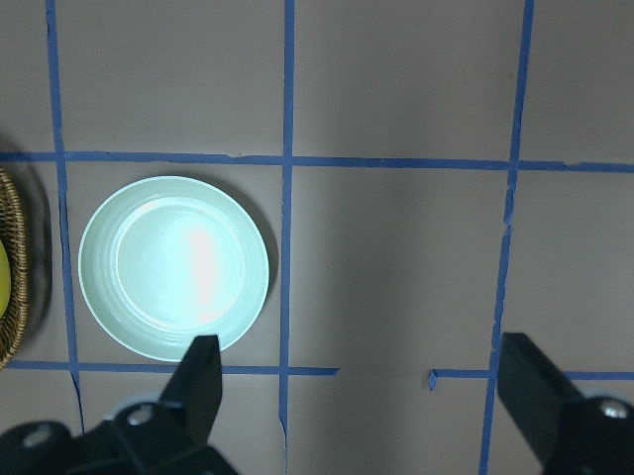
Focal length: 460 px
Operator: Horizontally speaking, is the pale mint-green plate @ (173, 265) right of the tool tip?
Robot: no
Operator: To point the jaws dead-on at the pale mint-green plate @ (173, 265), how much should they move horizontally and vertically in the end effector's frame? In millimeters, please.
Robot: You'd move 183 millimeters left and 64 millimeters down.
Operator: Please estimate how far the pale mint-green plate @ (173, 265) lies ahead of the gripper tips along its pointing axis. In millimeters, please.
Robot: 333 millimeters ahead.
